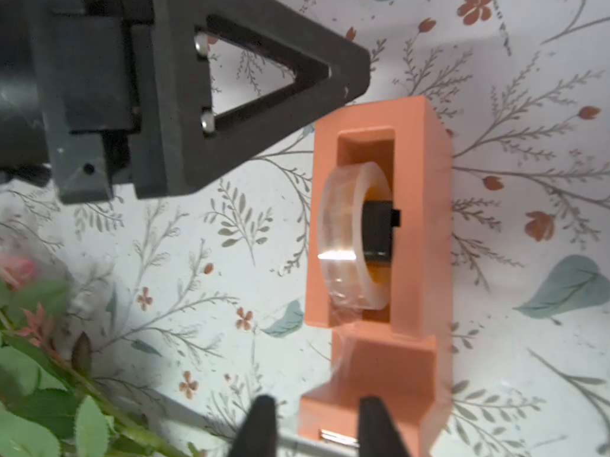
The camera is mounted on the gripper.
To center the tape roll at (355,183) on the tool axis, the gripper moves 1.1 cm right and 3.2 cm up.
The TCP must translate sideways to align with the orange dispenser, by 2.7 cm right.
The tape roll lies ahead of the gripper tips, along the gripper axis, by 5.8 cm.
